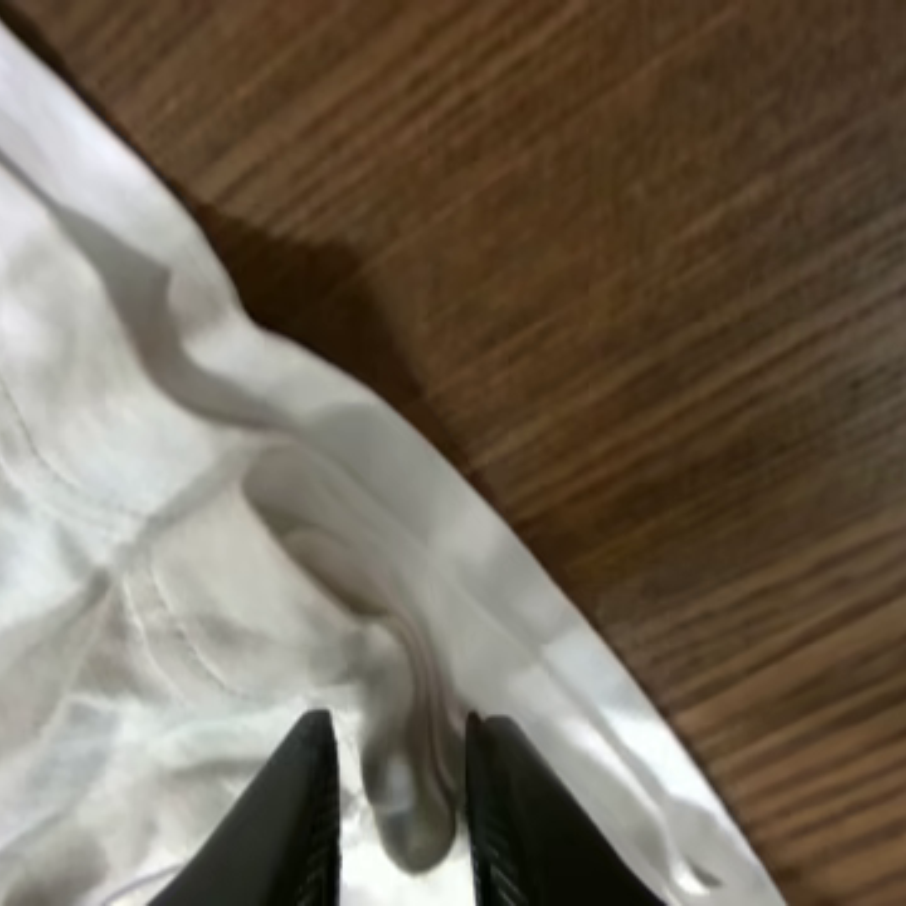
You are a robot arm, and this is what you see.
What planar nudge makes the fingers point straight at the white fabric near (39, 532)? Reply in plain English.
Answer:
Move the gripper 4.9 cm to the left and 1.8 cm up.
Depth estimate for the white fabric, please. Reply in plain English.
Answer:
About 10.5 cm.
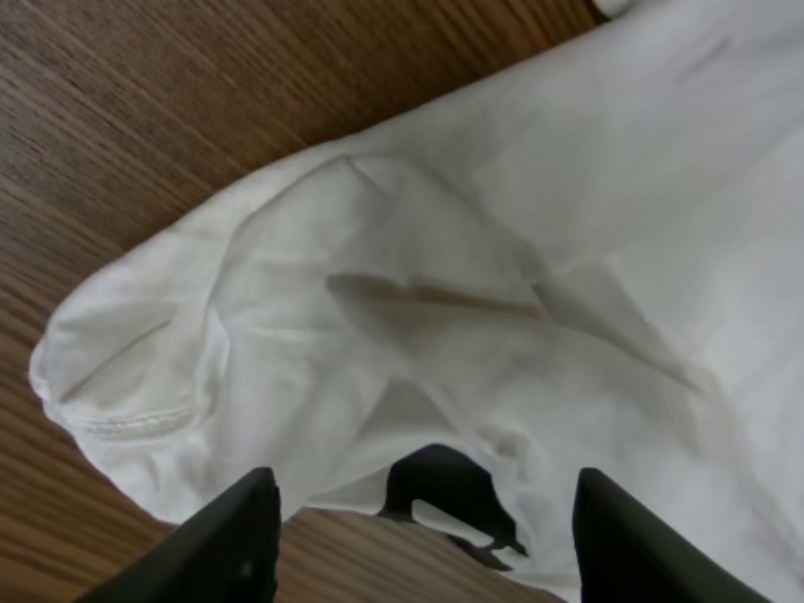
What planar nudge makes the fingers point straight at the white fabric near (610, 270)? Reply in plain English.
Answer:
Move the gripper 5.5 cm to the right and 0.8 cm up.
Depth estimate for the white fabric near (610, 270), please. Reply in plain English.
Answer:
About 16.6 cm.
